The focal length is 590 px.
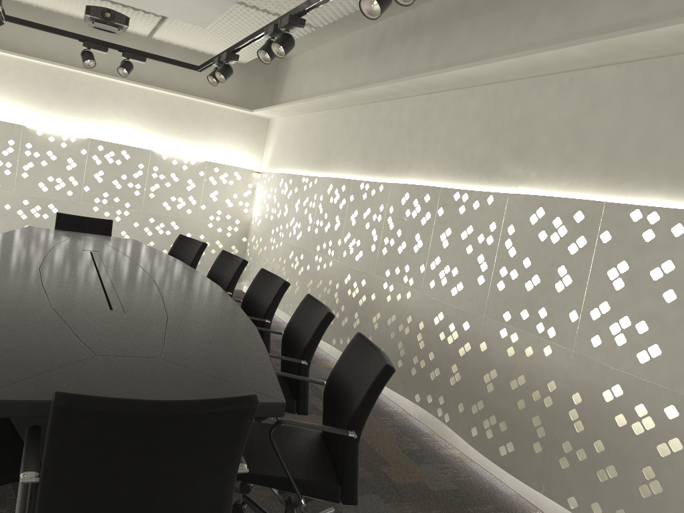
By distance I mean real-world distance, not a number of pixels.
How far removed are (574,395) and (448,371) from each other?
0.81 m

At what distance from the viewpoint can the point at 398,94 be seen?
162 inches

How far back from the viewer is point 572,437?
250 centimetres

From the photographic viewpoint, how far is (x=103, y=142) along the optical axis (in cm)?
597

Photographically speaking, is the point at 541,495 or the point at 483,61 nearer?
the point at 541,495

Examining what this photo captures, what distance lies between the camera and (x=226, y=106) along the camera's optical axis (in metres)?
6.40

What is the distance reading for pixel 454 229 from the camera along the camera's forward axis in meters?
3.40

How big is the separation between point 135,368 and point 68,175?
4896 millimetres

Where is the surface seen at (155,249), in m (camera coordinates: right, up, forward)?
(-1.32, 0.05, 4.20)

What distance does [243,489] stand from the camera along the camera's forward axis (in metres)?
2.36

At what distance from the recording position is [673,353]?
7.03 feet

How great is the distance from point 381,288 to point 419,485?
61.9 inches

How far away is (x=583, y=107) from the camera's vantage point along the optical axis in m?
2.75

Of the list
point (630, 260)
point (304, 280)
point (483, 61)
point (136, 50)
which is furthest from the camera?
point (304, 280)

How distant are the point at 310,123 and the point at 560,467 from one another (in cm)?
404

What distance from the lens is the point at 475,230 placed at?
3.24 m

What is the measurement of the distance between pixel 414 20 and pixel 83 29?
3.55 meters

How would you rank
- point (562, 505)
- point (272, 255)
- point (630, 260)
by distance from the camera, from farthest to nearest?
1. point (272, 255)
2. point (562, 505)
3. point (630, 260)

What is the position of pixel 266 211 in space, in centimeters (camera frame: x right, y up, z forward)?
(-81, 48, 633)

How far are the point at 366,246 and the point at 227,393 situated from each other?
9.09 ft

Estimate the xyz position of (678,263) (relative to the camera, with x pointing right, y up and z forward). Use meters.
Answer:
(1.24, -0.03, 2.18)

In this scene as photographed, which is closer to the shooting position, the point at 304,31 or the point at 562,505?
the point at 562,505

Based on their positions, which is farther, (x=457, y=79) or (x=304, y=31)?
(x=304, y=31)
